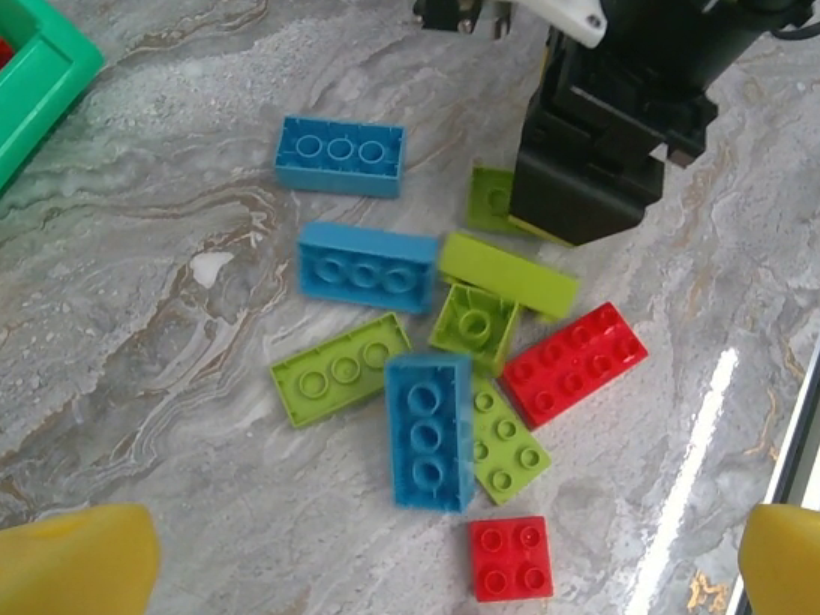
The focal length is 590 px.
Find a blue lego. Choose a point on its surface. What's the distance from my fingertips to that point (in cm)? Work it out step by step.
Where the fingertips would meet: at (447, 540), depth ~ 9.3 cm
Blue lego: at (380, 269), depth ~ 27.4 cm
Ahead = object depth - fingertip depth = 27.4 - 9.3 = 18.1 cm
Right of the fingertips ~ -2.9 cm
Down from the fingertips ~ -5.8 cm
Straight-line distance = sqrt(ahead**2 + right**2 + down**2) = sqrt(18.1**2 + (-2.9)**2 + (-5.8)**2) = 19.2 cm
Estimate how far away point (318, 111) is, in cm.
33.2
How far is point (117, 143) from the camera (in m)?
0.321
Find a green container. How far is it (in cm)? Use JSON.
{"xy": [0, 129], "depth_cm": 27.7}
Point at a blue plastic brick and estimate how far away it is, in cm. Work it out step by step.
Location: (330, 156)
Opposite edges: (336, 193), (343, 122)
Span in the image = sqrt((343 - 336)**2 + (193 - 122)**2) = 71 px
Actual span ~ 3.6 cm
Depth = focal length * actual span / span in the image = 590 * 3.6 / 71 = 29.9 cm
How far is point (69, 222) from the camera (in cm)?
30.5
